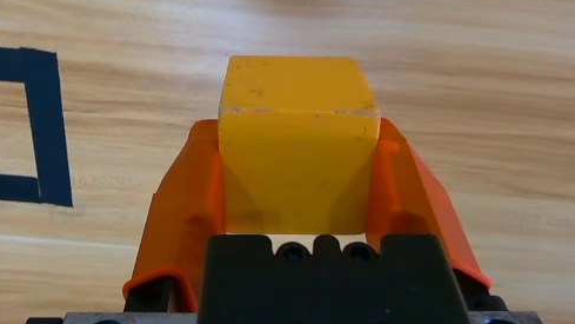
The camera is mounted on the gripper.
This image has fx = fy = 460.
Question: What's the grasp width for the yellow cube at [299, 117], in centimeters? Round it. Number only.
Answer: 4

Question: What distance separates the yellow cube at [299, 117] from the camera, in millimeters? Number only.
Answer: 120

